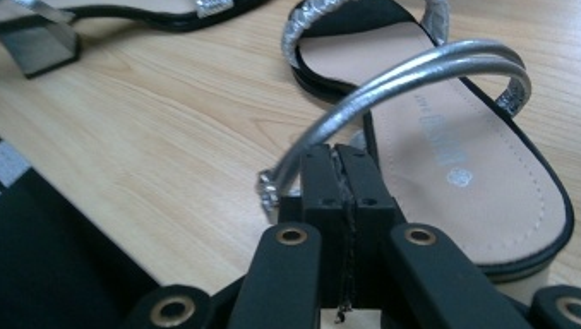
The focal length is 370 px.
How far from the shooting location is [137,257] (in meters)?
0.181

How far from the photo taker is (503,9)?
0.815ft

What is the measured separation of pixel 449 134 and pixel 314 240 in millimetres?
72

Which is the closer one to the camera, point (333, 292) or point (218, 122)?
point (333, 292)

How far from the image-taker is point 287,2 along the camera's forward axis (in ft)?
1.050

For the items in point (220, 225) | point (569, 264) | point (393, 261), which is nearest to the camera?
point (393, 261)

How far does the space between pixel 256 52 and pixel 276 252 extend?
0.780ft

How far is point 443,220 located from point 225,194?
0.125 m

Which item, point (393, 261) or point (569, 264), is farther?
point (569, 264)

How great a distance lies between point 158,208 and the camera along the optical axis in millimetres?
198

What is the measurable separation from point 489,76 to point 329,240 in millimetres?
184

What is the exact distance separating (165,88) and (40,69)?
0.451ft

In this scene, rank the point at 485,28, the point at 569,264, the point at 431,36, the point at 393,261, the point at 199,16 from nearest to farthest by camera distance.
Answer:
the point at 393,261, the point at 569,264, the point at 431,36, the point at 485,28, the point at 199,16

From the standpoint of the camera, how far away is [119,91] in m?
0.282

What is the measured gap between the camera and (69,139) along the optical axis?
0.255 metres

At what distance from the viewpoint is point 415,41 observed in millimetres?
215

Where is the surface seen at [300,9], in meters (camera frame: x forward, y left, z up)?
(0.224, -0.006, 0.095)

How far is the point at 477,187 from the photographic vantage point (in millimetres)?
96

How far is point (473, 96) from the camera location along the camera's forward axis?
0.138 m

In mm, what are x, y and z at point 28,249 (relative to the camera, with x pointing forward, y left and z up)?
(215, 148, -48)

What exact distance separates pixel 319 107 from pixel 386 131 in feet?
0.330

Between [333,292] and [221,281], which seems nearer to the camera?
[333,292]

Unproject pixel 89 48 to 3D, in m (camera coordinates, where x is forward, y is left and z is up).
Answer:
(0.342, 0.184, 0.106)
